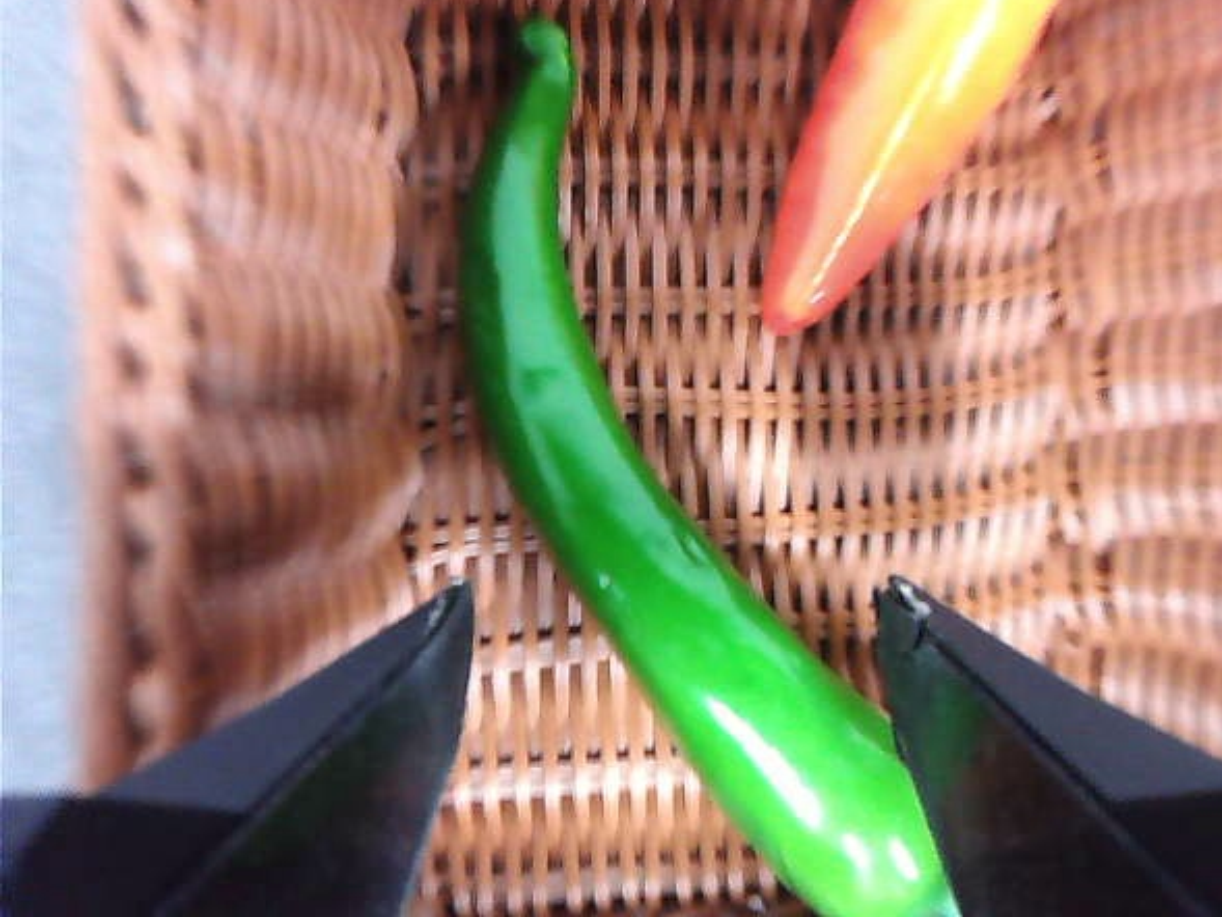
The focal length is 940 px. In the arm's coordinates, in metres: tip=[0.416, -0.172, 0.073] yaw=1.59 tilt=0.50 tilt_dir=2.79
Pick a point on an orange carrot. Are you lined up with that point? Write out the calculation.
Orange carrot: pixel (913, 98)
Going straight down, the gripper lands at: (653, 598)
Offset right in the image ≈ 0.046 m
Offset up in the image ≈ 0.087 m
Image right, in the arm's axes = (cos(yaw), sin(yaw)) = (cos(1.59), sin(1.59)) = (-0.019, 1.000)
Image up, in the arm's axes = (-sin(yaw), cos(yaw)) = (-1.000, -0.019)
Move = offset right × image right + offset up × image up = 0.046 × (-0.019, 1.000) + 0.087 × (-1.000, -0.019) = (-0.088, 0.044) m
Target = tip + move = (0.416, -0.172) + (-0.088, 0.044) = (0.328, -0.128) m
Length of the move = √((-0.088)² + 0.044²) = 0.098 m
Lined up (within 0.02 m)? 0.098 ≥ 0.02, so no
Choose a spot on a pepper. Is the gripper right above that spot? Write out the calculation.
Pepper: pixel (625, 523)
Going straight down, the gripper lands at: (653, 598)
Offset right in the image ≈ -0.005 m
Offset up in the image ≈ 0.013 m
Image right, in the arm's axes = (cos(yaw), sin(yaw)) = (cos(1.59), sin(1.59)) = (-0.019, 1.000)
Image up, in the arm's axes = (-sin(yaw), cos(yaw)) = (-1.000, -0.019)
Move = offset right × image right + offset up × image up = -0.005 × (-0.019, 1.000) + 0.013 × (-1.000, -0.019) = (-0.013, -0.005) m
Target = tip + move = (0.416, -0.172) + (-0.013, -0.005) = (0.403, -0.177) m
Length of the move = √((-0.013)² + (-0.005)²) = 0.014 m
Lined up (within 0.02 m)? 0.014 < 0.02, so yes
